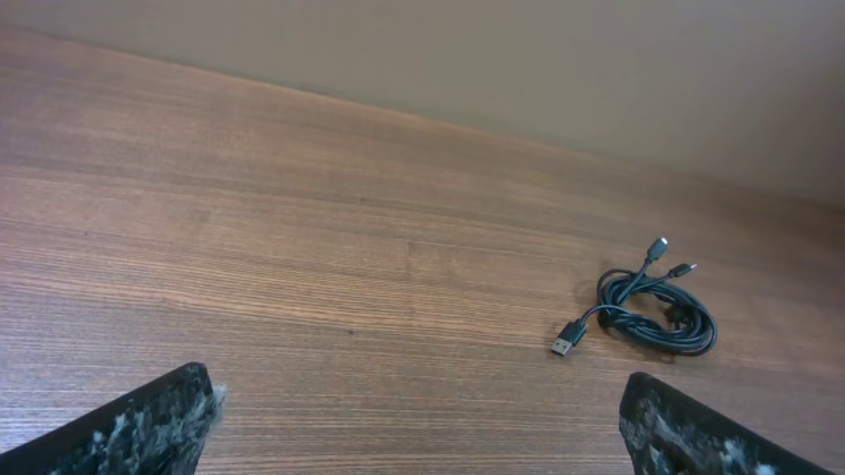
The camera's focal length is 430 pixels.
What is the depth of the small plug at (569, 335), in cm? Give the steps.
Physical span ≈ 3.1 cm
Edges: (557, 353), (580, 322)
Span in the image = √((580 - 557)² + (353 - 322)²) = 39 px
Depth = focal length · physical span / span in the image = 430 · 3.1 / 39 = 34.2 cm
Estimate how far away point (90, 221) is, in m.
0.30
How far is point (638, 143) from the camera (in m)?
0.68
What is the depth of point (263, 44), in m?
0.54
